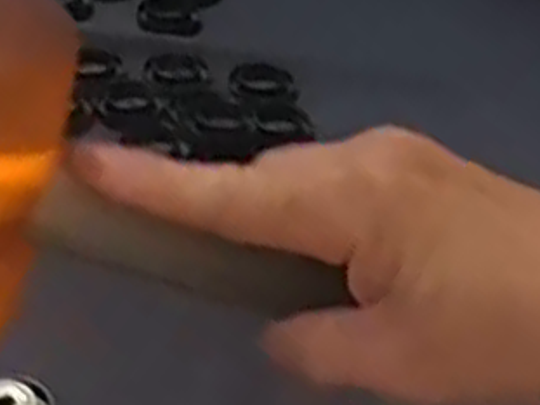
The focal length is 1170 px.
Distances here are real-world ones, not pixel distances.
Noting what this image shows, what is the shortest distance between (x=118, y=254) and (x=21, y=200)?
0.032 m

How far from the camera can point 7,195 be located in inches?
12.42

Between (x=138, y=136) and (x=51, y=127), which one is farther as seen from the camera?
(x=138, y=136)

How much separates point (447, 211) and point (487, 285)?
21mm

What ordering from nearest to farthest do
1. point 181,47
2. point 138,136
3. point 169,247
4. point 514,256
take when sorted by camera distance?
point 514,256 → point 169,247 → point 138,136 → point 181,47

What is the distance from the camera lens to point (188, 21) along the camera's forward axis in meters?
0.642

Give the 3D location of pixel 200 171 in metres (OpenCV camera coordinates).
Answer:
(-0.018, -0.008, 0.311)

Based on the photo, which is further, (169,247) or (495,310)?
(169,247)

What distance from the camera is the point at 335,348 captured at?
314 millimetres

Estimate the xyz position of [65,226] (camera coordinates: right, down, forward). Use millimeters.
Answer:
(-57, 7, 327)

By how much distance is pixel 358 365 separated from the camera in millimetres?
311

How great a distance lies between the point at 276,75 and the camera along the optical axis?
0.600 metres

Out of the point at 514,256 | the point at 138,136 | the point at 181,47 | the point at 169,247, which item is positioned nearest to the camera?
the point at 514,256

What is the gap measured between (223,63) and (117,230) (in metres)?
0.289

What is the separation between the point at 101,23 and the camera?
0.628 metres

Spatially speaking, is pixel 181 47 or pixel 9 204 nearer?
pixel 9 204

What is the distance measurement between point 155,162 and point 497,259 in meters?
0.095

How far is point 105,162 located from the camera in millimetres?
320

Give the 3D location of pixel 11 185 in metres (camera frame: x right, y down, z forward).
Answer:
(-0.069, -0.005, 0.316)

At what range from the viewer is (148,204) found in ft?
1.029

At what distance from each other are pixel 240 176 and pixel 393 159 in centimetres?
4.0

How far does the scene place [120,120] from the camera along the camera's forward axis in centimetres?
55.9

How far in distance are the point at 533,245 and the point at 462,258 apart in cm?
1.8
